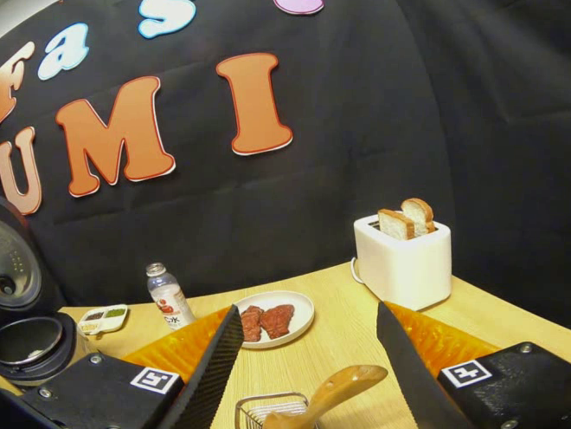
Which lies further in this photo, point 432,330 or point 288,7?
point 288,7

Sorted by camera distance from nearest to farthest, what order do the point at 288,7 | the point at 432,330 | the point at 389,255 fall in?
the point at 432,330, the point at 389,255, the point at 288,7

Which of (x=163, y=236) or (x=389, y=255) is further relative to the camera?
(x=163, y=236)

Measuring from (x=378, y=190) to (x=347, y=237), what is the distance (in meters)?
0.182

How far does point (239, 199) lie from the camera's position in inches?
29.00

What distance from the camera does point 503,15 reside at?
0.352m

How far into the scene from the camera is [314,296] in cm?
61.9

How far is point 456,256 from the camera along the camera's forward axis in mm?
800

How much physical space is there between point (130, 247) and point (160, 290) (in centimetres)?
32.4

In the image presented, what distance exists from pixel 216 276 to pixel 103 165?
0.486 m

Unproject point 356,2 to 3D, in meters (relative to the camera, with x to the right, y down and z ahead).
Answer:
(0.216, -0.764, 0.618)

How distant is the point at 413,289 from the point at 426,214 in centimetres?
14.5

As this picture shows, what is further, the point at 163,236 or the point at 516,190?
the point at 163,236

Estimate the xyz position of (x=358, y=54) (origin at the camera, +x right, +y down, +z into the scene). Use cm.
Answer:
(21.1, -52.9, 66.8)

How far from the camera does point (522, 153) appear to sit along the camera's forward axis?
0.491 meters

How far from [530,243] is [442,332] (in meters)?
0.713

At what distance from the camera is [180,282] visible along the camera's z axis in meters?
0.772

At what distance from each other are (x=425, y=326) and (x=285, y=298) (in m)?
0.527

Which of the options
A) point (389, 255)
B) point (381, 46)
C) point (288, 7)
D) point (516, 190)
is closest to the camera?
point (389, 255)

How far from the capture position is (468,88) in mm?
581

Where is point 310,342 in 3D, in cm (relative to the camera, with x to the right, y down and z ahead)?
(4.0, 26.4, 45.3)

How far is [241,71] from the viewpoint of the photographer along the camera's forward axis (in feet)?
2.129

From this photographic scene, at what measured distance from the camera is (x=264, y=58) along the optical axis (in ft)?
2.122
